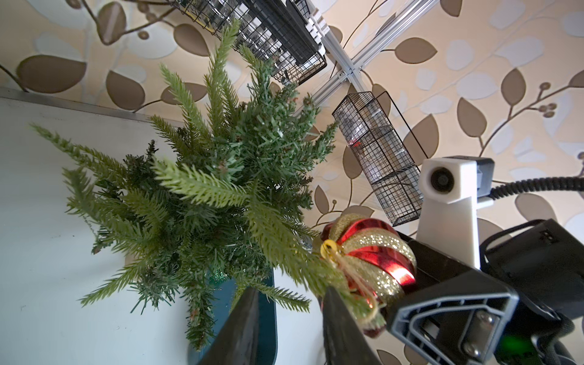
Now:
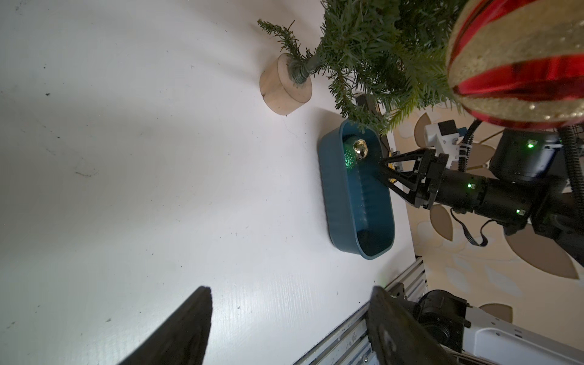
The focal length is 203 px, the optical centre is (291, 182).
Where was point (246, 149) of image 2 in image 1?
[111, 353]
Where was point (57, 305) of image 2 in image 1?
out of view
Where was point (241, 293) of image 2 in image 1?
out of view
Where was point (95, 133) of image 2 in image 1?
out of view
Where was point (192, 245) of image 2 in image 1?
out of view
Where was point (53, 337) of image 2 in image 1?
out of view
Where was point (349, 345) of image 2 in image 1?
out of view
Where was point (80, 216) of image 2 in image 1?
out of view
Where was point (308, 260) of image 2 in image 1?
out of view
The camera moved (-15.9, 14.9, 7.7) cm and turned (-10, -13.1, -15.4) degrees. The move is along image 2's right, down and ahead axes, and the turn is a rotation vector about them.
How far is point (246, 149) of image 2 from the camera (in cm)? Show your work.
In image 1: (111, 353)
Lens distortion: small, but non-square pixels can throw off triangulation
Depth ≈ 29.8 cm
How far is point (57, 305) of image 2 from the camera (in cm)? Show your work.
In image 1: out of view, so can't triangulate
Depth ≈ 15.9 cm
